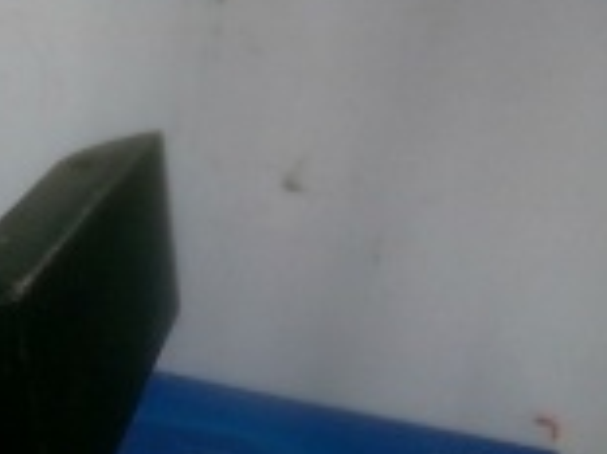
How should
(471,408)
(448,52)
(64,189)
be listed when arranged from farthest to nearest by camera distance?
(471,408), (448,52), (64,189)

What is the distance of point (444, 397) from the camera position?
33.3cm

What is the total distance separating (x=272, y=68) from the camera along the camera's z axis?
0.319 meters

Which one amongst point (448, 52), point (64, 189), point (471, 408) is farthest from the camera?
point (471, 408)

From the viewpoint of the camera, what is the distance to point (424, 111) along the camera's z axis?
311 millimetres

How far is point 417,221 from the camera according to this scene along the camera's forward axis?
1.052ft

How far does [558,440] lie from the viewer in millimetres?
328

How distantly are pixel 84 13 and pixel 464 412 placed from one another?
8.37 inches

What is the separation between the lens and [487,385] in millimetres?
329

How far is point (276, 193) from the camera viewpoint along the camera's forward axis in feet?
1.079

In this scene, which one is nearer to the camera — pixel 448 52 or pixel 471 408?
pixel 448 52

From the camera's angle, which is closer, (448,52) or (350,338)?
(448,52)

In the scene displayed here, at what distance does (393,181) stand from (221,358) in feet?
0.327

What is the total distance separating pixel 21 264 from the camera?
0.262ft

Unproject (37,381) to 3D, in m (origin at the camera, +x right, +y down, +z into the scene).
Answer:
(-0.023, 0.013, 0.078)

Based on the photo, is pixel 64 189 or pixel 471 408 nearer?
pixel 64 189

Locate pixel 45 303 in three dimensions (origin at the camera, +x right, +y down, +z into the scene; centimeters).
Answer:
(-2.3, 0.7, 7.9)

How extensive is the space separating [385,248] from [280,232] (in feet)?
0.135

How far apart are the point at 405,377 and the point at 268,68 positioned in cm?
13.0

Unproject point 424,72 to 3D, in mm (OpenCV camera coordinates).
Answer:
(45, -57, 309)

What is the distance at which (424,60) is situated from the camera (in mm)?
308

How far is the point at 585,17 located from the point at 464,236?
0.092 meters

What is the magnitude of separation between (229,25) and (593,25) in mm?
134
